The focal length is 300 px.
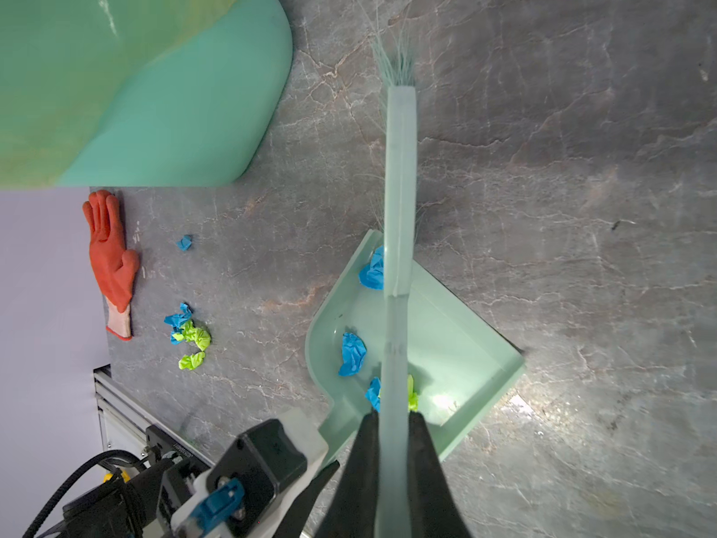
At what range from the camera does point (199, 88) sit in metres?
0.22

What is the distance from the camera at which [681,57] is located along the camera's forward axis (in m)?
0.13

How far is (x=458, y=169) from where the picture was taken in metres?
0.20

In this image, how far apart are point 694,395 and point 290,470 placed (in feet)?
0.71

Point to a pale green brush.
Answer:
[400, 186]

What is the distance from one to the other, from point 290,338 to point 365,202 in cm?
16.2

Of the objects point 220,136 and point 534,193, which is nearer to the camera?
point 534,193

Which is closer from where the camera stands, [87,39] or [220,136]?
[87,39]

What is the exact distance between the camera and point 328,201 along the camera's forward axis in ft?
0.89

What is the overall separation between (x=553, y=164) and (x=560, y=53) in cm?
5.8

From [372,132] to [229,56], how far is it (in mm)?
111

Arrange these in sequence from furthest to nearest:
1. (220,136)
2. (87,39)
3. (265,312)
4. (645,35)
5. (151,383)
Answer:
(151,383) > (265,312) > (220,136) > (87,39) > (645,35)

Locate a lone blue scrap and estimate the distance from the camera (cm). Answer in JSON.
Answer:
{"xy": [184, 242], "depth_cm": 40.7}

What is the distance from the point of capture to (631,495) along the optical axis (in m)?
0.17

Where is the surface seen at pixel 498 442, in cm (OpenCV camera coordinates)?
(10.4, 12.0, 21.6)

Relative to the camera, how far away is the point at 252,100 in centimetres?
26.0

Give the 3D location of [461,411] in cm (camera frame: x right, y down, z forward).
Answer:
(8.0, 10.2, 22.8)

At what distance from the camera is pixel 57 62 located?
0.526 ft

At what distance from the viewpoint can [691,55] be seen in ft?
0.42
